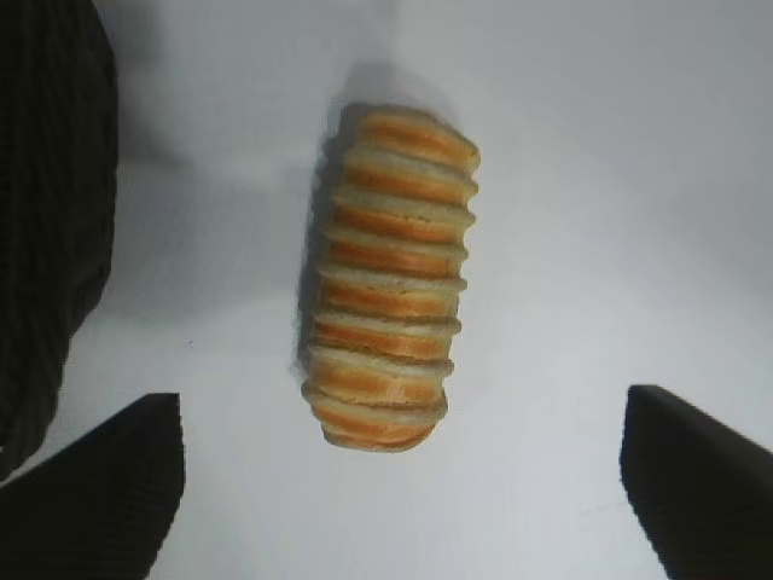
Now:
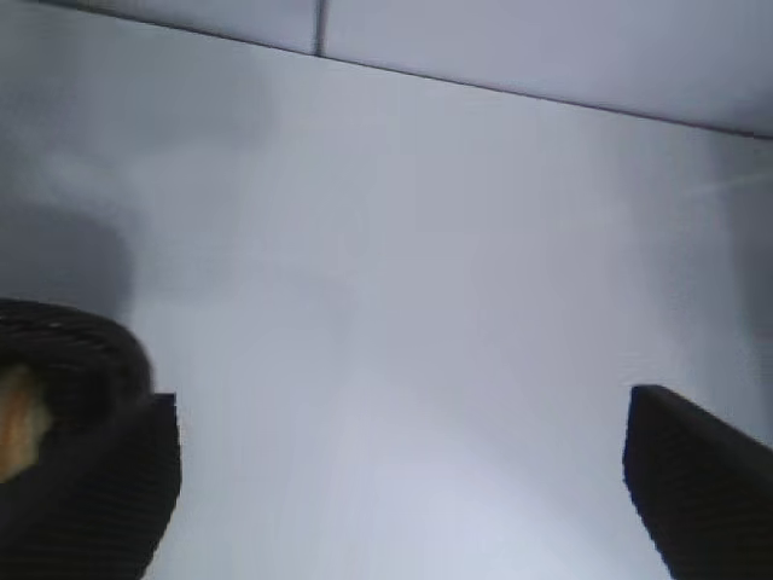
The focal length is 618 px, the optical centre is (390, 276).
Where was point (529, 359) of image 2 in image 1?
out of view
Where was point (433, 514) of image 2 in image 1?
[553, 201]
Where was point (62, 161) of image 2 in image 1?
out of view
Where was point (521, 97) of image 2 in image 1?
out of view
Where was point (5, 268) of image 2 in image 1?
out of view
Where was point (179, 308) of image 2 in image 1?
out of view
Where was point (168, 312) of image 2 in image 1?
out of view
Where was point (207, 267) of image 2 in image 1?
out of view
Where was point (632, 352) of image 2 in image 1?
out of view
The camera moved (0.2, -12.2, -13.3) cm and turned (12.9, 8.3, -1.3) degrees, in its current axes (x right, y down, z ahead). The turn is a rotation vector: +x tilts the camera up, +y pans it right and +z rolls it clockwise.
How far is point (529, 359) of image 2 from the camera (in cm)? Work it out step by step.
Match in image 1: out of view, so can't triangulate
Depth ≈ 43.3 cm
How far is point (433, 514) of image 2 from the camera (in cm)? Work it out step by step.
Match in image 1: (553, 201)
Lens distortion: small
With the camera's turn undone = (553, 201) rotated by (-12.9, -8.3, 1.3) degrees = (460, 344)
Shift in y = 344 − 514 = -170 px
Pixels from centre = 344 − 276 = 68 px
Depth = (focal length × move down − pixels from centre × move ahead) / shift = (618 × (-12.2) − 68 × (-13.3)) / (-170) = (-7539.6 − (-904.4)) / (-170) = -6635.2 / (-170) = 39.0 cm
